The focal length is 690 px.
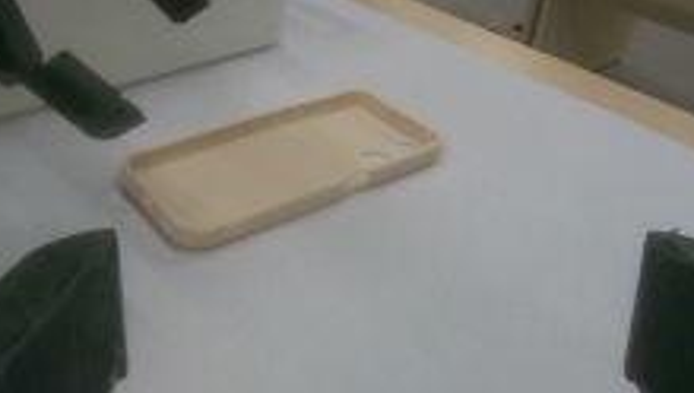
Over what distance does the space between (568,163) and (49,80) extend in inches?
11.54

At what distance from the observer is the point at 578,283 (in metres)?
0.32

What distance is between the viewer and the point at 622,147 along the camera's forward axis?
1.430 ft

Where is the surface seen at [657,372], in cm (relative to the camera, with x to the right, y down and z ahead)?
(4.2, 2.4, 9.4)

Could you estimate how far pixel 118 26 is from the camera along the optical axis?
405mm

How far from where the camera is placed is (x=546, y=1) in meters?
1.77

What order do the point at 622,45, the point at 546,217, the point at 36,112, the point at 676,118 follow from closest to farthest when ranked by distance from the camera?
the point at 546,217 → the point at 36,112 → the point at 676,118 → the point at 622,45

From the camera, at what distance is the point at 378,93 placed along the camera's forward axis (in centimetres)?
46.3

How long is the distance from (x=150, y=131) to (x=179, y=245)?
105 millimetres

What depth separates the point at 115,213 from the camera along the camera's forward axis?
329 millimetres

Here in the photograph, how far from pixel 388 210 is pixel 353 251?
4.0cm

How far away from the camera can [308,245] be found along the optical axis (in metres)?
0.32

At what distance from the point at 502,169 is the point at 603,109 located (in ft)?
0.41

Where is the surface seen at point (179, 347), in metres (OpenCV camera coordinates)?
(-0.066, 0.059, 0.264)

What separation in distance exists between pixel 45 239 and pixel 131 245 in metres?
0.04

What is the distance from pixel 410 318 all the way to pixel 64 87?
6.42 inches

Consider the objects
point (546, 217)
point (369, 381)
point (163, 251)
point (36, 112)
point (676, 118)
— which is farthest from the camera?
point (676, 118)

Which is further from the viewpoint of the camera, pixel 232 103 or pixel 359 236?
pixel 232 103

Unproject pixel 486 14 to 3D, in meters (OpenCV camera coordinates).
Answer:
(0.472, -0.620, 2.398)

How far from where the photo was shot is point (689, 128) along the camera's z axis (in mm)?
484

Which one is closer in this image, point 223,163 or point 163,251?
point 163,251

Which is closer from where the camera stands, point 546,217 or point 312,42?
point 546,217

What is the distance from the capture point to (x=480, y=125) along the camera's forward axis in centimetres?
44.1
